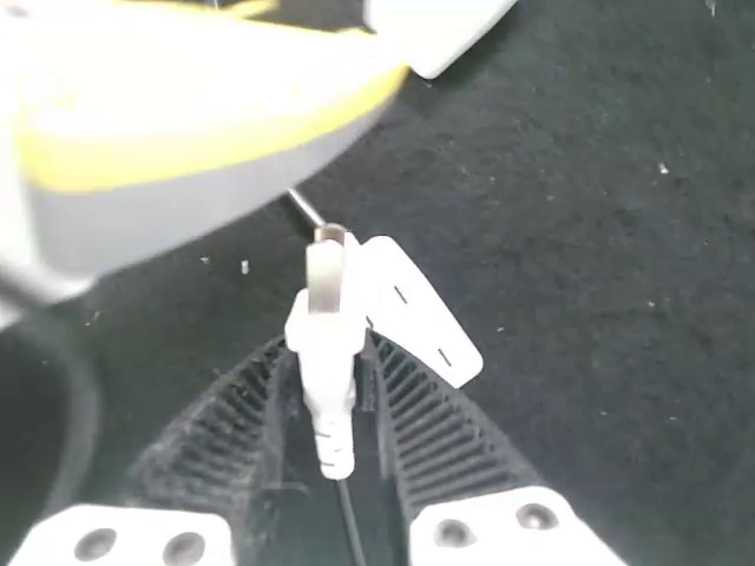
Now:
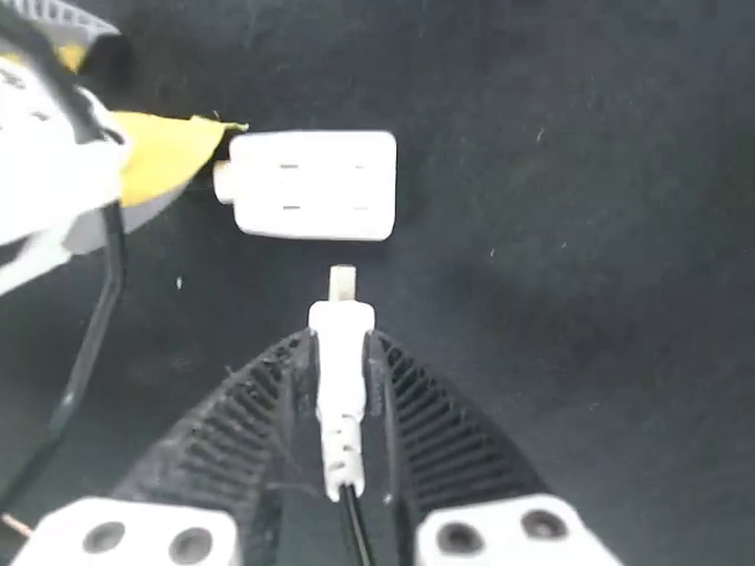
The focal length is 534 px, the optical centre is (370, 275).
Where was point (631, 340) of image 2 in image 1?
[748, 547]
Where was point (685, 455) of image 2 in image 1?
out of view
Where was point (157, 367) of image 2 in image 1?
hidden
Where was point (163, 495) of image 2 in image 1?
on the gripper
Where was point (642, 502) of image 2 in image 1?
out of view
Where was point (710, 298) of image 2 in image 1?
out of view
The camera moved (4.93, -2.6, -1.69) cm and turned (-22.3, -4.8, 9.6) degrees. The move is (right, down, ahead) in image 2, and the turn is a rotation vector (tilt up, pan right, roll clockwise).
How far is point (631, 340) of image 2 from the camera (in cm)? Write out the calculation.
Same point in image 1: (748, 547)
Lens distortion: small
Without the rotation = (748, 547) rotated by (22.3, 4.8, -9.6) degrees = (803, 263)
Shift in x = 803 − 631 = 172 px
Pixels from centre = 803 − 370 = 433 px
Depth = (focal length × move right − pixels from centre × move ahead) / shift = (534 × 4.93 − 433 × (-1.69)) / 172 = (2632.62 − (-731.77)) / 172 = 3364.39 / 172 = 19.6 cm
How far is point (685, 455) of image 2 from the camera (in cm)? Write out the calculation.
Same point in image 1: out of view, so can't triangulate
Depth ≈ 20.3 cm
